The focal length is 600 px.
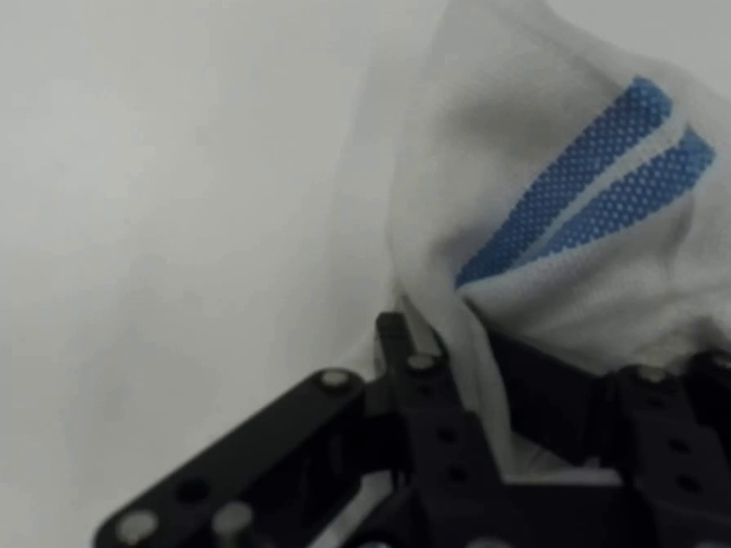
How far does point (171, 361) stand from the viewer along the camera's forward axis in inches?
8.11

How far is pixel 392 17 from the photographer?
7.37 inches

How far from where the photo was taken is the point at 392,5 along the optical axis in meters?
0.187

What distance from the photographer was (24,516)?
0.229 meters

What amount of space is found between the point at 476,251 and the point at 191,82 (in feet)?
0.385

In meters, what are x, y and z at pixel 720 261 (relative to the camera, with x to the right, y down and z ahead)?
(0.079, -0.003, 0.140)

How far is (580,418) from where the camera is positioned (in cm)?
10.5

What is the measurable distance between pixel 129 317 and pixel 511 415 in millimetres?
142

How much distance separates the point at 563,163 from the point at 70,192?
0.176m

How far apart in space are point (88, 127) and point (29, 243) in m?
0.053

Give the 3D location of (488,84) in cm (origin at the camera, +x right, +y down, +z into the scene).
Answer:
(3.1, -4.8, 15.4)

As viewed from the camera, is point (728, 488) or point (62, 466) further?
point (62, 466)

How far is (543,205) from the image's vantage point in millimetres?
155

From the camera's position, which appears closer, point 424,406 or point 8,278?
point 424,406

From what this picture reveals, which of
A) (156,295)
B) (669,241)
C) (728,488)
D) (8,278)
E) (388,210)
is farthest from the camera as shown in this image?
(8,278)

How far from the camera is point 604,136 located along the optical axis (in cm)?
14.8

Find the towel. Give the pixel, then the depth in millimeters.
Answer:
(523, 74), 151 millimeters

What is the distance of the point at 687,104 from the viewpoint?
144mm
